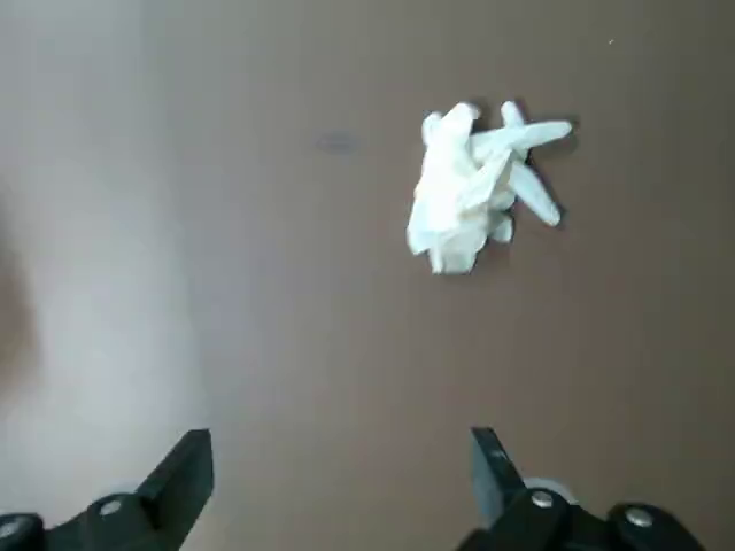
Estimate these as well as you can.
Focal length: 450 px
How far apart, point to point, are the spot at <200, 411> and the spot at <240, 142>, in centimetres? approximately 30.1 centimetres
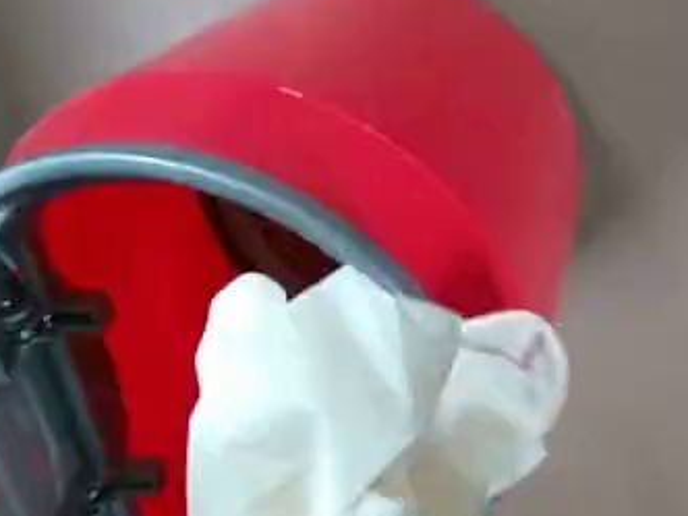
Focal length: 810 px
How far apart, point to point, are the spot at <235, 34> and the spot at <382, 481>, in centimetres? approximately 16.3 centimetres
